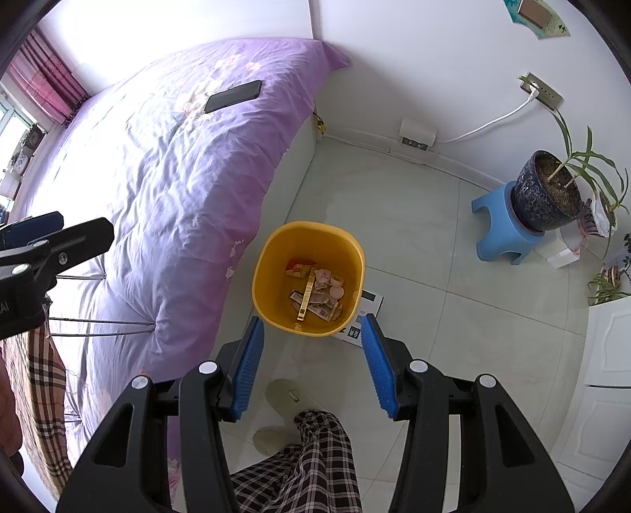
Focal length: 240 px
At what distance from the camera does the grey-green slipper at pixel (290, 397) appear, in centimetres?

70.2 cm

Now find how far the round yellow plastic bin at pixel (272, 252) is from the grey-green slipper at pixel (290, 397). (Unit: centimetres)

49.8 cm

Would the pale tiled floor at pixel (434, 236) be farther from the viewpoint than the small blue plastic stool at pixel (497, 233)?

yes

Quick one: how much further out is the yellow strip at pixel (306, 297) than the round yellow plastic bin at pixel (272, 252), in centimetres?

13.5 cm

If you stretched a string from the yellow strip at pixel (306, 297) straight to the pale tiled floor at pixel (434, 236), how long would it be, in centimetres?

55.4 cm

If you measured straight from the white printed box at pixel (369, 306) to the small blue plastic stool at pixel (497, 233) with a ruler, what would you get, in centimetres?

54.7 cm

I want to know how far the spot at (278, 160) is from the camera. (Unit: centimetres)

56.6 cm

